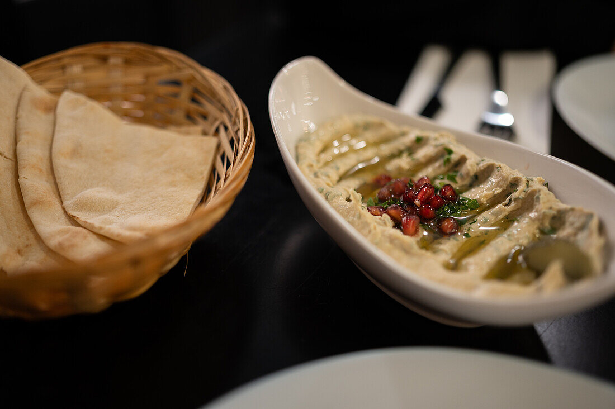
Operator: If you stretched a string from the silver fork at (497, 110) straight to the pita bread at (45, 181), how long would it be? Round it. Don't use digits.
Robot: thirty-three centimetres
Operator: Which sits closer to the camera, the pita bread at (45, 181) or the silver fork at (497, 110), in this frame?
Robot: the pita bread
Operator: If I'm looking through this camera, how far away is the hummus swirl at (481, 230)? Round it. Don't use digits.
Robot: twenty-eight centimetres
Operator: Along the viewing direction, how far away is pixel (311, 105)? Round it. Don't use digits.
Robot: thirty-seven centimetres
